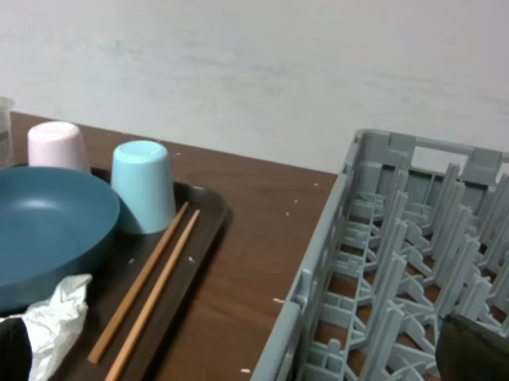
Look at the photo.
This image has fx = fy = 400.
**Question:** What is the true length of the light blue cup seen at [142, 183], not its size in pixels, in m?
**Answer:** 0.100 metres

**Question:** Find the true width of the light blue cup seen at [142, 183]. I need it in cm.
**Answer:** 6.1 centimetres

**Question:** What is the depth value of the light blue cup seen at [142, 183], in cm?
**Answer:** 40.7 centimetres

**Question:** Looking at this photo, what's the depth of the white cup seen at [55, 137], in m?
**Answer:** 0.440 metres

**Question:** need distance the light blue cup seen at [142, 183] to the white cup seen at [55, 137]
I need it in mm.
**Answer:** 122 millimetres

